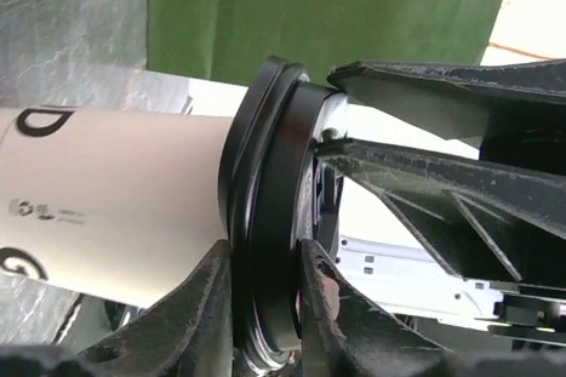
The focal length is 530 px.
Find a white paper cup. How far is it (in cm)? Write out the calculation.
Pixel: (84, 184)
Edges: (80, 291), (92, 109)
Size in the image = √((92 - 80)² + (291 - 109)²) = 182 px
Real size ≈ 6.3 cm
Distance = focal length × real size / size in the image = 530 × 6.3 / 182 = 18.3 cm
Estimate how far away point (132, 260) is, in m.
0.17
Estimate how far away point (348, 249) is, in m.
0.47
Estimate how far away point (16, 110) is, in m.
0.19
